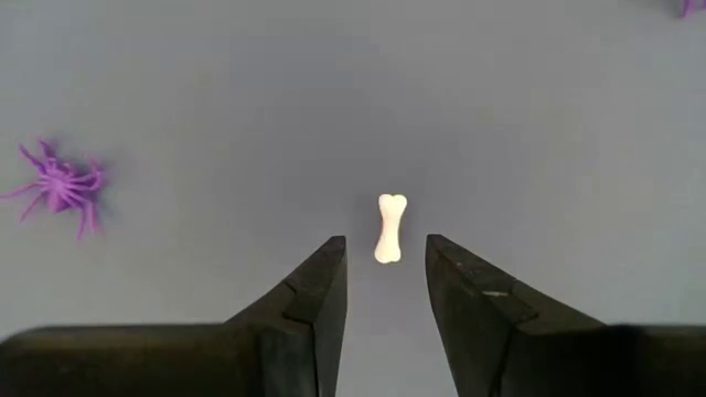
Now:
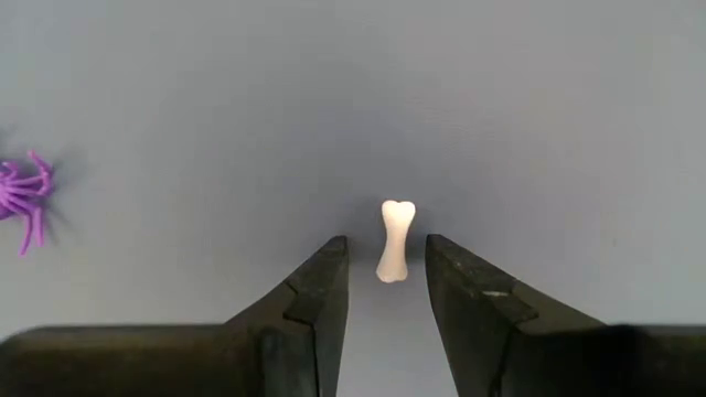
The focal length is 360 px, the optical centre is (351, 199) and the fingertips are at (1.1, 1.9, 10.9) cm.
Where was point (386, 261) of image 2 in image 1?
[383, 245]
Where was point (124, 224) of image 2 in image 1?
[161, 216]
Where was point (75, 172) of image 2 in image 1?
[121, 171]
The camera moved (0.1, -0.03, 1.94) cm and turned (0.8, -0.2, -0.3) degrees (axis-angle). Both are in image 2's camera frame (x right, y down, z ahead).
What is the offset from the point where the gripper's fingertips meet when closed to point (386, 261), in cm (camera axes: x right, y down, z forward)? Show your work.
Match in image 1: (383, 245)
Lens distortion: small
Corrected for the turn = (383, 245) rotated by (-0.8, 0.2, 0.3) degrees = (384, 250)
Shift in y = 250 - 261 = -11 px
Pixels from centre = 250 - 199 = 51 px
Depth = (focal length * move down - pixels from centre * move ahead) / shift = (360 * (-0.03) - 51 * 1.94) / (-11) = (-10.8 - 98.94) / (-11) = -109.74 / (-11) = 10.0 cm
Right of the camera = (x - centre x) * depth / focal length = (386 - 351) * 10.0 / 360 = 1.0 cm
Down from the camera = (y - centre y) * depth / focal length = (261 - 199) * 10.0 / 360 = 1.7 cm
Offset = (right, down, depth) - fingertips = (1.0, 1.7, 10.0) - (1.1, 1.9, 10.9) = (-0.1, -0.2, -0.9) cm
Is that point where the fingertips would close? yes
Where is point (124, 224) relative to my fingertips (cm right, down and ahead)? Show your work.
Match in image 1: (161, 216)
Lens distortion: small
Corrected for the turn = (161, 216) rotated by (-0.8, 0.2, 0.3) degrees = (162, 220)
Shift in x = 162 - 124 = 38 px
Pixels from centre = 162 - 351 = -189 px
Depth = (focal length * move right - pixels from centre * move ahead) / shift = (360 * 0.1 - (-189) * 1.94) / 38 = (36 - (-366.66)) / 38 = 402.66 / 38 = 10.6 cm
Right of the camera = (x - centre x) * depth / focal length = (124 - 351) * 10.6 / 360 = -6.7 cm
Down from the camera = (y - centre y) * depth / focal length = (224 - 199) * 10.6 / 360 = 0.7 cm
Offset = (right, down, depth) - fingertips = (-6.7, 0.7, 10.6) - (1.1, 1.9, 10.9) = (-7.8, -1.2, -0.3) cm
Is that point where the fingertips would close? no
